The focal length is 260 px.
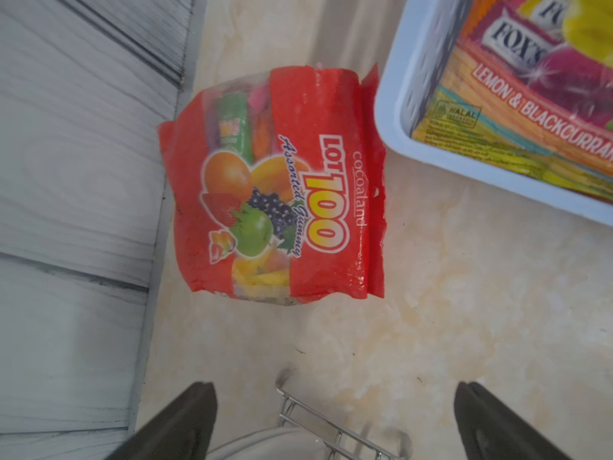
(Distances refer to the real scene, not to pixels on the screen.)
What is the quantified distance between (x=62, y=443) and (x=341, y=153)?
44.7 cm

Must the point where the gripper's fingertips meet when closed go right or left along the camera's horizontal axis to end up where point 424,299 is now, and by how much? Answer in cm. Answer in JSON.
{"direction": "right", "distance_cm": 8.1}

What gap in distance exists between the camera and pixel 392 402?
0.664ft

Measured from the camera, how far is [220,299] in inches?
10.40

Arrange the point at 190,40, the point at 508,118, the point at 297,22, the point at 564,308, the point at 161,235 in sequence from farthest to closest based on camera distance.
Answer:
1. the point at 161,235
2. the point at 190,40
3. the point at 297,22
4. the point at 564,308
5. the point at 508,118

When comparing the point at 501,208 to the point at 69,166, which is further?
the point at 69,166

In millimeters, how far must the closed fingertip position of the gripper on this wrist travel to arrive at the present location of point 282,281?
87

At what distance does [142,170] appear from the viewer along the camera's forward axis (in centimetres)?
26.5

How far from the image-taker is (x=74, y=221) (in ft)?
0.775

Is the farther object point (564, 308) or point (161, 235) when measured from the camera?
point (161, 235)

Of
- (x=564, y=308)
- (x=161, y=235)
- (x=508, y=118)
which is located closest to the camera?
(x=508, y=118)

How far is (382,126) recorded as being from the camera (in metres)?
0.108

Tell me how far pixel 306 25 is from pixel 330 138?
4.22 inches

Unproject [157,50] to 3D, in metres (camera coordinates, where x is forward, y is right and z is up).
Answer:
(0.236, -0.124, 0.141)

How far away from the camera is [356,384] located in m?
0.214

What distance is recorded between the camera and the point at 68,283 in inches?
9.88

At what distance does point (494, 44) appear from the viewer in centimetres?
11.5

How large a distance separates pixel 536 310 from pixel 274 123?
20.2 centimetres

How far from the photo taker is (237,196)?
175 millimetres

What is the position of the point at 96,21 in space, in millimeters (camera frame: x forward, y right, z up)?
(200, -145, 135)

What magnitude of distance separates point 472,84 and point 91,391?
0.461 m

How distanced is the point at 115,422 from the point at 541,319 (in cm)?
51.9

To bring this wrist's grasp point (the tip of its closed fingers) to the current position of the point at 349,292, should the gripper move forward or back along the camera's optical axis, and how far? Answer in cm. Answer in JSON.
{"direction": "forward", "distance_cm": 6.7}

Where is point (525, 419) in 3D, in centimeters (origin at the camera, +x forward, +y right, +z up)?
(16.4, 15.6, -12.6)

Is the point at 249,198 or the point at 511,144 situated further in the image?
the point at 249,198

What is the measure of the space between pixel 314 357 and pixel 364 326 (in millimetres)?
57

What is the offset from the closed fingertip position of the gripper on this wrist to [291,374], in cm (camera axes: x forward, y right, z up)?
(14.7, -2.2, -7.3)
